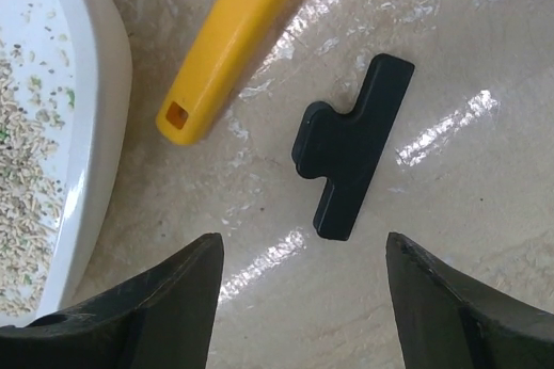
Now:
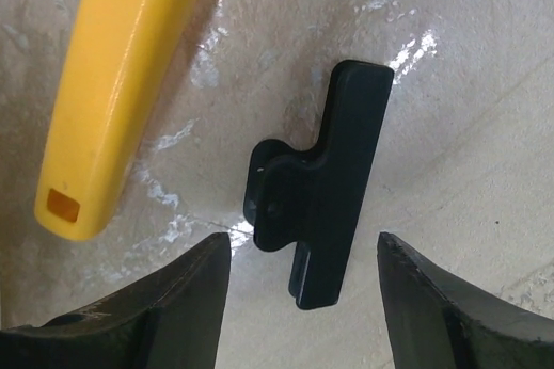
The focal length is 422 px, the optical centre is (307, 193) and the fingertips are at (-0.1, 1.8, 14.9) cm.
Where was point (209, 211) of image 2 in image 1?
[267, 148]
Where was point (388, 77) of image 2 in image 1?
[410, 70]
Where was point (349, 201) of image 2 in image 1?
[369, 157]
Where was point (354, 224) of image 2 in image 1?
[370, 178]
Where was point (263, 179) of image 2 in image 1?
[310, 129]
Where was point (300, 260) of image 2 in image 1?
[327, 193]
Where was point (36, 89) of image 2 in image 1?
[174, 42]
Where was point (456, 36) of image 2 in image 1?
[463, 49]
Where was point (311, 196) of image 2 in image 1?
[341, 145]
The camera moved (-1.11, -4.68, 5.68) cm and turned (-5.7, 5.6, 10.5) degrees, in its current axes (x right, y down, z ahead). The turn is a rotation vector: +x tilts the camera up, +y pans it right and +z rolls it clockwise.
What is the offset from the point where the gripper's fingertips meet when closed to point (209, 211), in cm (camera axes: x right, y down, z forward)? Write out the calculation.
In image 1: (267, 148)
Lens distortion: small
Corrected for the turn = (267, 148) rotated by (5.7, -5.6, -10.5) degrees = (212, 116)
Shift in y = 116 - 211 = -95 px
Pixels from centre = 116 - 193 = -77 px
Depth = (focal length * move down - pixels from centre * move ahead) / shift = (422 * (-4.68) - (-77) * 5.68) / (-95) = (-1974.96 - (-437.36)) / (-95) = -1537.6 / (-95) = 16.2 cm
Right of the camera = (x - centre x) * depth / focal length = (209 - 307) * 16.2 / 422 = -3.8 cm
Down from the camera = (y - centre y) * depth / focal length = (211 - 193) * 16.2 / 422 = 0.7 cm
Offset = (right, down, depth) - fingertips = (-3.8, 0.7, 16.2) - (-0.1, 1.8, 14.9) = (-3.7, -1.1, 1.3) cm
Would the fingertips close on that exact spot? no
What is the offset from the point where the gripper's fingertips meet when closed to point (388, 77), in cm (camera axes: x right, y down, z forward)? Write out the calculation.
In image 1: (410, 70)
Lens distortion: small
Corrected for the turn = (410, 70) rotated by (5.7, -5.6, -10.5) degrees = (342, 12)
Shift in y = 12 - 77 = -65 px
Pixels from centre = 12 - 193 = -181 px
Depth = (focal length * move down - pixels from centre * move ahead) / shift = (422 * (-4.68) - (-181) * 5.68) / (-65) = (-1974.96 - (-1028.08)) / (-65) = -946.88 / (-65) = 14.6 cm
Right of the camera = (x - centre x) * depth / focal length = (388 - 307) * 14.6 / 422 = 2.8 cm
Down from the camera = (y - centre y) * depth / focal length = (77 - 193) * 14.6 / 422 = -4.0 cm
Offset = (right, down, depth) - fingertips = (2.8, -4.0, 14.6) - (-0.1, 1.8, 14.9) = (2.9, -5.8, -0.3) cm
Would the fingertips close on that exact spot? no
